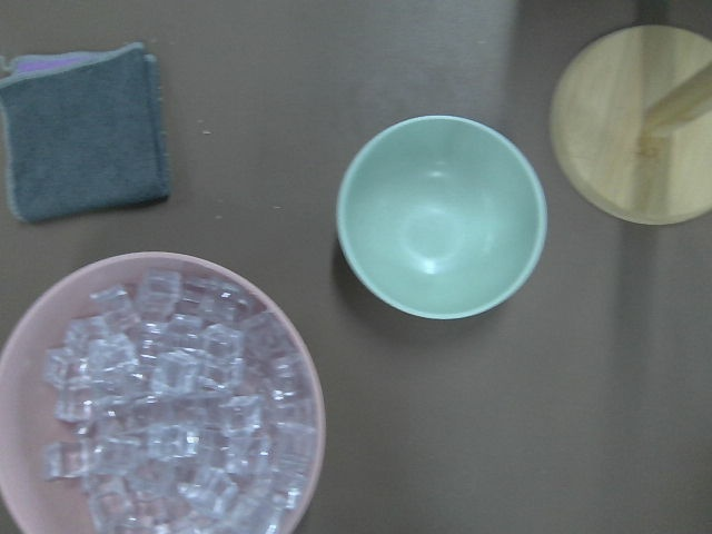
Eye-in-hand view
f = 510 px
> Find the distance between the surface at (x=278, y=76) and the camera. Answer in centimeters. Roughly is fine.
roughly 38 cm
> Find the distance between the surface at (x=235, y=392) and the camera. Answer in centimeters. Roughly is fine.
roughly 32 cm
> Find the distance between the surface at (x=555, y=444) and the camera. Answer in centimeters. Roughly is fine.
roughly 35 cm
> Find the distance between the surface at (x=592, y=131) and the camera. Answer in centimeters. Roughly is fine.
roughly 36 cm
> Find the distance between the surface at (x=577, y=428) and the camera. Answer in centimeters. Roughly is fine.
roughly 35 cm
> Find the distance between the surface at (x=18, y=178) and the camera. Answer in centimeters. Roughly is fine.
roughly 39 cm
